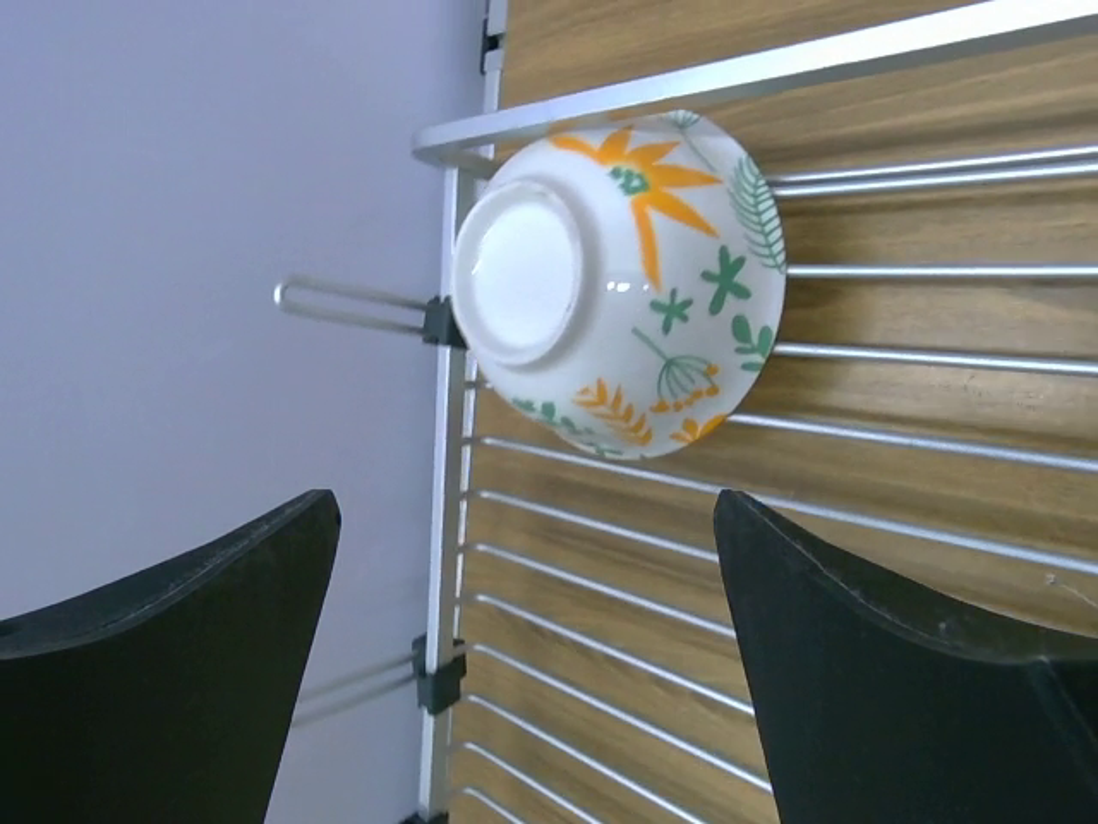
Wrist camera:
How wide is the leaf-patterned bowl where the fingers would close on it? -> Roughly 100 mm.
